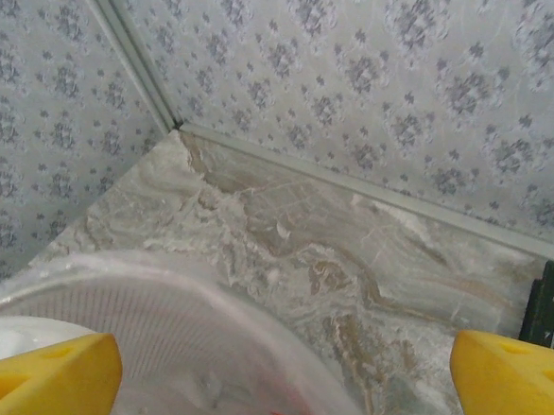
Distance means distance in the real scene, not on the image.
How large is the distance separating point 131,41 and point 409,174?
1.671ft

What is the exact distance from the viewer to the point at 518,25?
299 mm

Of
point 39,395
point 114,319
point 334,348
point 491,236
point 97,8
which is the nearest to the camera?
point 39,395

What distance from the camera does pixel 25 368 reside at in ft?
0.239

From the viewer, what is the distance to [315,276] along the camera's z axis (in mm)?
459

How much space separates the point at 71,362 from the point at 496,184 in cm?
46.2

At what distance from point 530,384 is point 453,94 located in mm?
370

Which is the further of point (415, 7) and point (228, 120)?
point (228, 120)

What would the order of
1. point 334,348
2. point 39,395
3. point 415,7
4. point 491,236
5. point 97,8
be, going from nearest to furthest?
point 39,395
point 415,7
point 334,348
point 491,236
point 97,8

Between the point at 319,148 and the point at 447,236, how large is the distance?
227mm

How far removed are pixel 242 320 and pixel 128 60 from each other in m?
0.651

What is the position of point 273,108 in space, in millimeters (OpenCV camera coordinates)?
(-5, -151, 564)

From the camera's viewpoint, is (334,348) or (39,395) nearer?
(39,395)

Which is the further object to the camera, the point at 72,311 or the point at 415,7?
the point at 415,7

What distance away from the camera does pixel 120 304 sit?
169 millimetres

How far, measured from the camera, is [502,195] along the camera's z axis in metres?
0.430

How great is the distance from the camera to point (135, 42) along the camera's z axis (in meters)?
0.636

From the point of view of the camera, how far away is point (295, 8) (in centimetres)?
41.2

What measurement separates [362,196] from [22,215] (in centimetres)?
54.6

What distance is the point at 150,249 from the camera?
1.795 ft

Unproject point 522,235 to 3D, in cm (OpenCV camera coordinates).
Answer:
(29.7, 3.4, 43.7)

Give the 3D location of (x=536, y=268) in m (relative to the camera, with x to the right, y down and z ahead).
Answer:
(0.290, 0.069, 0.403)

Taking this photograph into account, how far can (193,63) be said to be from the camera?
0.600 metres
